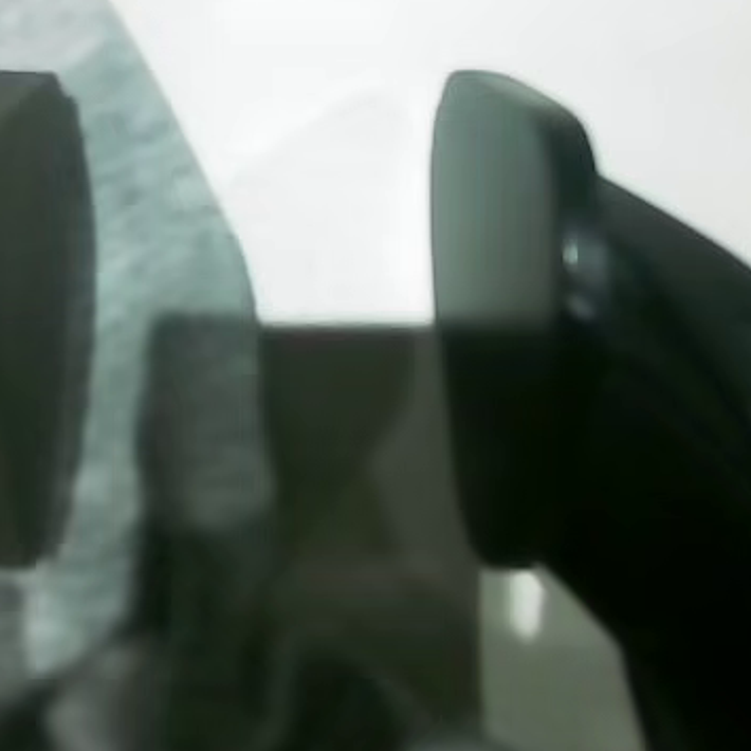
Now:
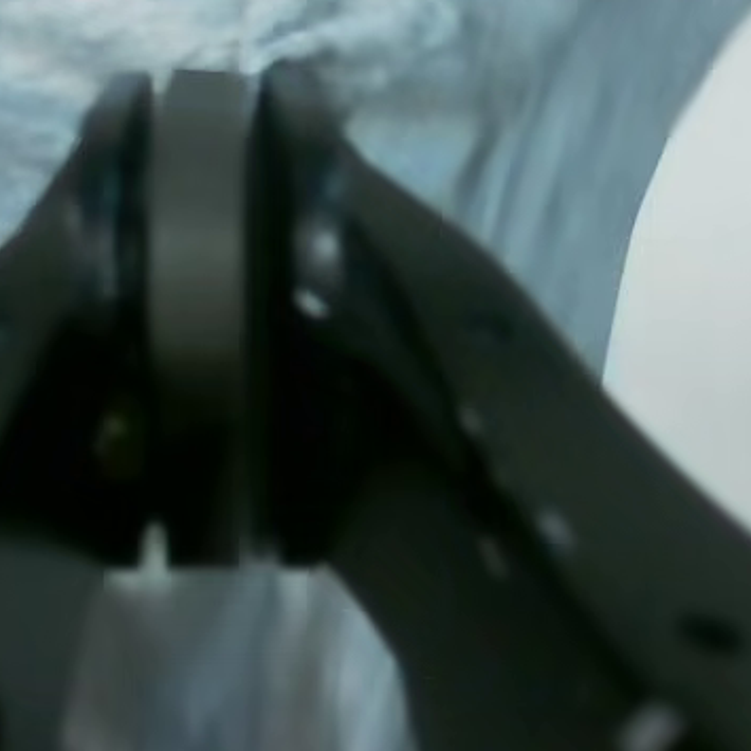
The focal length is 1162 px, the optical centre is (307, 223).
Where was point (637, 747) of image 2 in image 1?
on the gripper
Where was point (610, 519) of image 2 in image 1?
on the gripper
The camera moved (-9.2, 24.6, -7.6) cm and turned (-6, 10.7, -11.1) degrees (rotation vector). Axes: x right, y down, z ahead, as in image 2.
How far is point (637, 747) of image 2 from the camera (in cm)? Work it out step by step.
Match in image 1: it moves with the camera, so can't triangulate
Depth by eye ≈ 5.3 cm
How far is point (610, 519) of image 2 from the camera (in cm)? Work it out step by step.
Match in image 1: it moves with the camera, so can't triangulate
Depth by eye ≈ 6.4 cm
